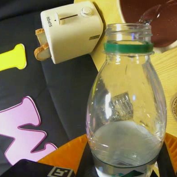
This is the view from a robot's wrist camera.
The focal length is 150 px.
Query: what's the gap in depth from point [168, 25] to the small cream toaster at pixel [70, 30]
Result: Compared with point [168, 25], the small cream toaster at pixel [70, 30] is farther from the lens by 227 millimeters.
Query: What distance separates point [134, 112] from the camera?
Result: The camera sees point [134, 112] at a depth of 88 millimeters.
Query: For this image, determine the depth of point [16, 62].
Result: The range from the camera to point [16, 62] is 701 millimeters.
Query: Taking 610 millimeters as the threshold, is point [74, 53] beyond it from the camera? (yes/no)
Result: No.
Query: Guess how far point [25, 71] is from the lens.
Result: The depth of point [25, 71] is 687 millimeters.
